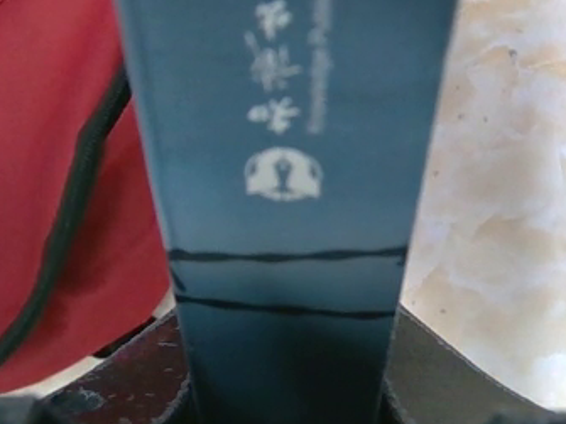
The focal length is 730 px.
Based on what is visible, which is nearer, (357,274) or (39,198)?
(357,274)

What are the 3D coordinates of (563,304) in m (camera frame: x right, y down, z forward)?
(0.108, 0.036, 0.280)

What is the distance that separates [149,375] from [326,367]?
21mm

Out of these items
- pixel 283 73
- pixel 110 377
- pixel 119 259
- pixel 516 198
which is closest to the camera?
pixel 283 73

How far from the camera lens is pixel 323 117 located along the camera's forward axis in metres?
0.055

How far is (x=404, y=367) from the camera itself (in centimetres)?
8.6

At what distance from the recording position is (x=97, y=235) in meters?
0.340

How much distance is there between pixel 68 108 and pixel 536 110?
21.3cm

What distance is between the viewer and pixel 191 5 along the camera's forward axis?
49 mm

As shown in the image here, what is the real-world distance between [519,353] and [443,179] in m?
0.075

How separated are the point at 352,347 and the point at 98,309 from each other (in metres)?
0.297

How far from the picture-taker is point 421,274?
306mm

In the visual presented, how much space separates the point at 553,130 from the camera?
0.926ft

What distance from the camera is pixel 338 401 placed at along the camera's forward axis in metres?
0.073

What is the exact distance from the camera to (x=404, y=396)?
7.8cm

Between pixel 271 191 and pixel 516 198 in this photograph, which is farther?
pixel 516 198

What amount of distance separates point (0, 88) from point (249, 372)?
336 millimetres

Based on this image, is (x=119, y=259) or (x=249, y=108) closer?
(x=249, y=108)

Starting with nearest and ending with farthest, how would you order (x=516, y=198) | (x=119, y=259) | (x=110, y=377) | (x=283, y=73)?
(x=283, y=73), (x=110, y=377), (x=516, y=198), (x=119, y=259)

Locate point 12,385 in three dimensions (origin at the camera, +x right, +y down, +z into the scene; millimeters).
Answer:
(-133, 85, 374)

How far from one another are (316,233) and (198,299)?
14mm

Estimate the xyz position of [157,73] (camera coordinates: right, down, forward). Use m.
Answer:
(-0.009, -0.010, 0.053)

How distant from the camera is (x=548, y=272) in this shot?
28.3 centimetres
